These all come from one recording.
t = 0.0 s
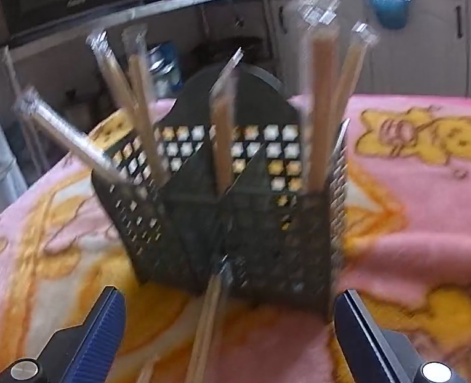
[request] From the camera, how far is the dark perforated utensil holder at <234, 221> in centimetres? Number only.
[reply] 24.1
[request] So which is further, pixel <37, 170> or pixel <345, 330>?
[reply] pixel <37, 170>
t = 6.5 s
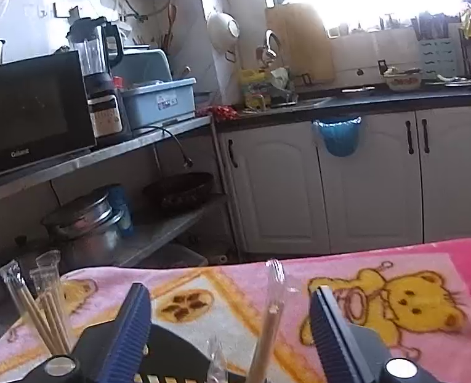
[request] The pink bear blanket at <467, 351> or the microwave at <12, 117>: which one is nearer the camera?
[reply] pink bear blanket
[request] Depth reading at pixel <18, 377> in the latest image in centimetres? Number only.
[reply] 41.6
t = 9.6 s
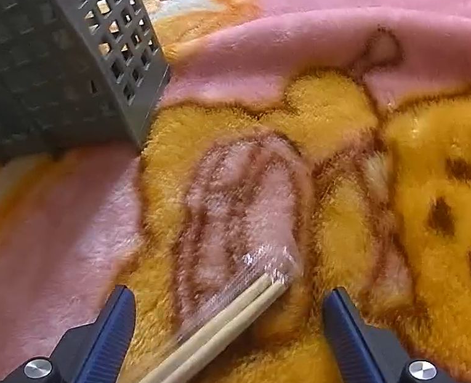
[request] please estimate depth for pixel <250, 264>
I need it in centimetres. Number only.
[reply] 13.3
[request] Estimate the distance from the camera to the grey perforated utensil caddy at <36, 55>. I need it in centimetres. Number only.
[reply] 14.8
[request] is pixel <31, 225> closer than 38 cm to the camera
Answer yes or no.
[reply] Yes
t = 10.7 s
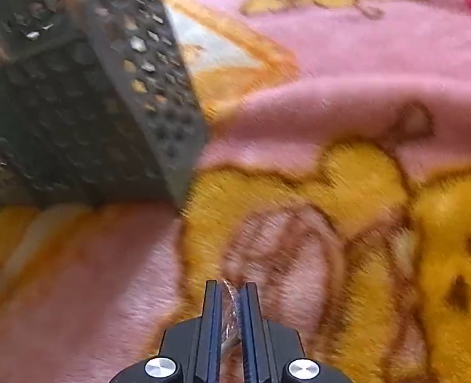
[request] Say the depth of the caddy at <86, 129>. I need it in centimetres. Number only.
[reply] 17.5
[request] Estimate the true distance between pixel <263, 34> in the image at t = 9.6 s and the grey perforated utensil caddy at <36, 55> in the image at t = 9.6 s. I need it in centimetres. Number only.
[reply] 12.4
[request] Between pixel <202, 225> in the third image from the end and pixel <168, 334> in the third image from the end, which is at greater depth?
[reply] pixel <202, 225> in the third image from the end
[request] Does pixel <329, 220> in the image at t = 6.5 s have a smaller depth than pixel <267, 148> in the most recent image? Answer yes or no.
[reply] No
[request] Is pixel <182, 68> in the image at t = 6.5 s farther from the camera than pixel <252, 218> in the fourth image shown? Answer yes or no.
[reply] Yes
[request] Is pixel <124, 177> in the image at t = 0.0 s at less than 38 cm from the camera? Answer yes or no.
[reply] Yes
